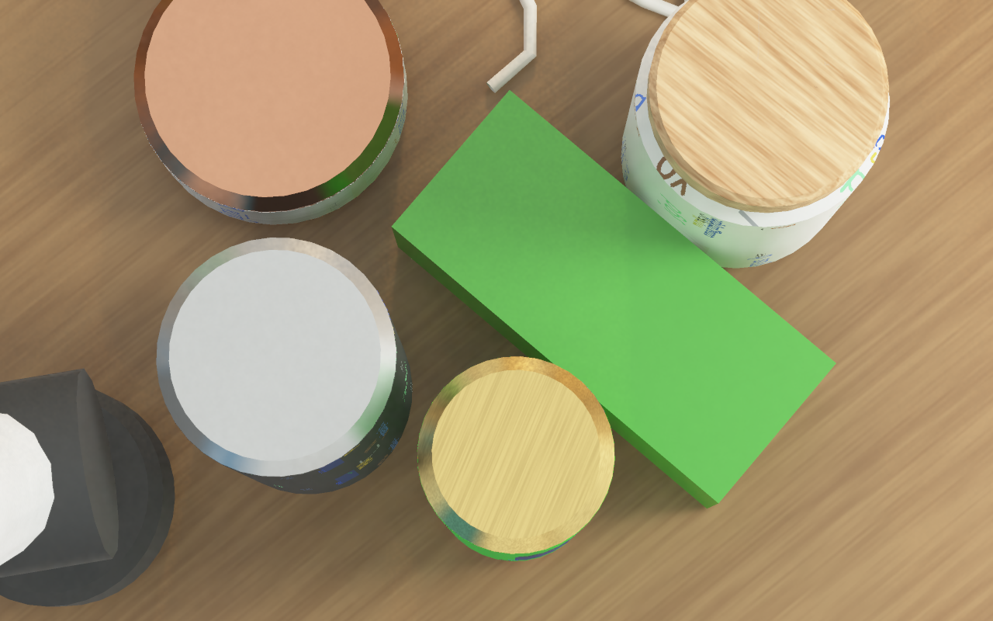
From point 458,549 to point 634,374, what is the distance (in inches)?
3.44

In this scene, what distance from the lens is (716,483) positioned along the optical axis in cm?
75.0

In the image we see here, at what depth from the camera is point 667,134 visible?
691 millimetres

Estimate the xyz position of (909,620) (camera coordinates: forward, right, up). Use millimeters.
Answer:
(789, 131, -99)

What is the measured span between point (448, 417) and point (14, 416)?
116 millimetres

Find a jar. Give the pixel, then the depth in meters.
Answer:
[755, 122], 0.691 meters

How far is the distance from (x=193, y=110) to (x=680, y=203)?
0.16 metres

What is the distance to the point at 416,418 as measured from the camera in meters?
0.80

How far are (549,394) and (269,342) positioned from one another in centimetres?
7.9

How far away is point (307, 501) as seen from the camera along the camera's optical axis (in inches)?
31.26

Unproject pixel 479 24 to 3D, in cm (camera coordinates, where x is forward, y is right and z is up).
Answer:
(81.2, -0.6, 9.4)

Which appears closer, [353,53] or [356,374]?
[356,374]

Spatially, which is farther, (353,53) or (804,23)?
(353,53)

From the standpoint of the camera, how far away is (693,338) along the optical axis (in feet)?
2.48

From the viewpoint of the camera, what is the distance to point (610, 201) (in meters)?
0.76

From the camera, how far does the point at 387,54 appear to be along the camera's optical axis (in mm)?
775

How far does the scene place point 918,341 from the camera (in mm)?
799
